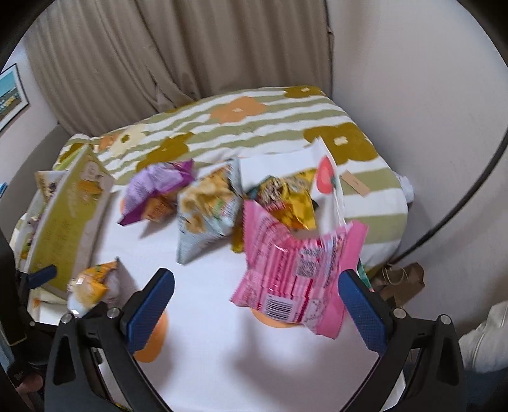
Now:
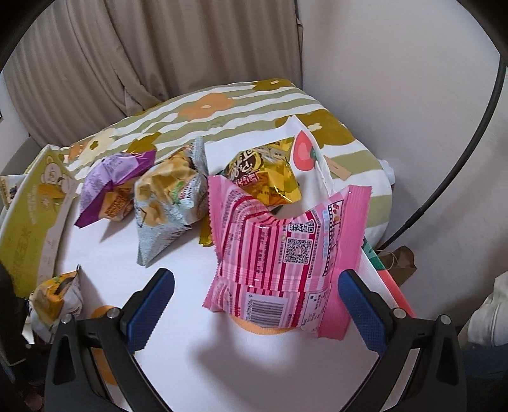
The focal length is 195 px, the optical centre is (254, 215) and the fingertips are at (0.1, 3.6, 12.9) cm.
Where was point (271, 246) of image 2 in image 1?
[288, 263]
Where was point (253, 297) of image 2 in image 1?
[272, 298]
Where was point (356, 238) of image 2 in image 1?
[353, 263]
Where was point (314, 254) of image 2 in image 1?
[318, 272]
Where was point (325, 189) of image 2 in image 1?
[337, 217]
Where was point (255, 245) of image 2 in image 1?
[277, 261]
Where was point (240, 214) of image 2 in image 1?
[268, 237]
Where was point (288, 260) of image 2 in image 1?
[299, 274]
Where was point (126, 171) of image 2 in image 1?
[169, 182]
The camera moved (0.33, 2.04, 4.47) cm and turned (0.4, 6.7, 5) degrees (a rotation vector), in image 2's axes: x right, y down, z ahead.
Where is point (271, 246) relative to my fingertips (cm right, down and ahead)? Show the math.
Match in image 1: (288, 263)
Lens distortion: small
Without the rotation = (288, 263) rotated by (-0.4, -6.7, -5) degrees = (269, 262)
Disparity in y = 262 − 246 = 16 px
Pixels from centre = 262 − 215 = 47 px
Depth = (focal length × move down − pixels from centre × move ahead) / disparity = (195 × 2.04 − 47 × 4.47) / 16 = (397.8 − 210.09) / 16 = 187.71 / 16 = 11.7 cm
Right of the camera = (x − centre x) × depth / focal length = (271 − 254) × 11.7 / 195 = 1.0 cm
Down from the camera = (y − centre y) × depth / focal length = (246 − 215) × 11.7 / 195 = 1.9 cm
From the fingertips = (right, down, depth) − fingertips = (1.0, 1.9, 11.7) − (0.1, 3.6, 12.9) = (0.9, -1.7, -1.2) cm
Between the fingers? no
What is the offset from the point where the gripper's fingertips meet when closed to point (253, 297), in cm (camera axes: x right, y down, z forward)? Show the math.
Match in image 1: (272, 298)
Lens distortion: small
Without the rotation = (272, 298) rotated by (-0.4, -6.7, -5) degrees = (256, 298)
Disparity in x = 256 − 253 = 3 px, too small to triangulate
Depth ≈ 11.5 cm
Right of the camera ≈ 0.0 cm
Down from the camera ≈ 5.2 cm
From the fingertips = (right, down, depth) − fingertips = (0.0, 5.2, 11.5) − (0.1, 3.6, 12.9) = (-0.1, 1.6, -1.4) cm
Between the fingers? maybe
